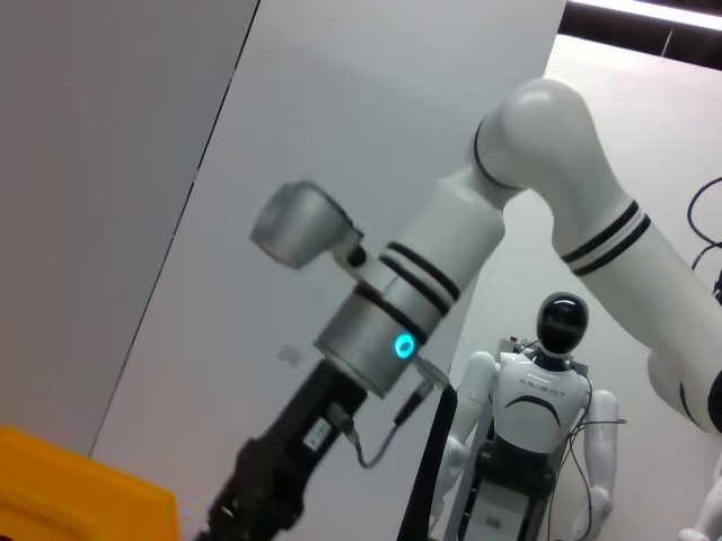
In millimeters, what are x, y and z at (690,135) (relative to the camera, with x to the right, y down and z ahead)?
(1298, -531, 2670)

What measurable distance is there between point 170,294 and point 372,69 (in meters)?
0.407

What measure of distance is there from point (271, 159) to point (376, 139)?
144 millimetres

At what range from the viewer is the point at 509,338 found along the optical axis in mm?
2678

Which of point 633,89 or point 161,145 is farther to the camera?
point 633,89

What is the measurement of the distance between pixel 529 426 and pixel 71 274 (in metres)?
1.926

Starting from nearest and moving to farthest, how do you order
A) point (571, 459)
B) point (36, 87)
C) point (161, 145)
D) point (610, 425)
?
point (36, 87)
point (161, 145)
point (610, 425)
point (571, 459)

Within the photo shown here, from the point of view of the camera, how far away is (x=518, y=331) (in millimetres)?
2708

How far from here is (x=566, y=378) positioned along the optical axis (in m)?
2.369

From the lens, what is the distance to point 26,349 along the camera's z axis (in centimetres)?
69.6

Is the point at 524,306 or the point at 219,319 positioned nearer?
the point at 219,319

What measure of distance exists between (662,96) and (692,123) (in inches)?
6.06

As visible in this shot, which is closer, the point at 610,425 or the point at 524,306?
the point at 610,425

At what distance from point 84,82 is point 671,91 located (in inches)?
102.12

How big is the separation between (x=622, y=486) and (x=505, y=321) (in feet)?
2.464

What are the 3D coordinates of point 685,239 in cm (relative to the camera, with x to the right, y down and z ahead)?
(125.8, -12.9, 263.1)

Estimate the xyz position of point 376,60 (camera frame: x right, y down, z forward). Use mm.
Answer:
(31, -289, 933)

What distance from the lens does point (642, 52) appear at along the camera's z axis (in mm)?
3003

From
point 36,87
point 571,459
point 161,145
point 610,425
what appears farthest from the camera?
point 571,459

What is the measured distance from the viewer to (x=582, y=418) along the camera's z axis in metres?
2.377

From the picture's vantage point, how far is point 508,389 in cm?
237.0

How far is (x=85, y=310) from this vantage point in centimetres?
77.9

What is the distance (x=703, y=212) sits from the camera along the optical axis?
103.63 inches
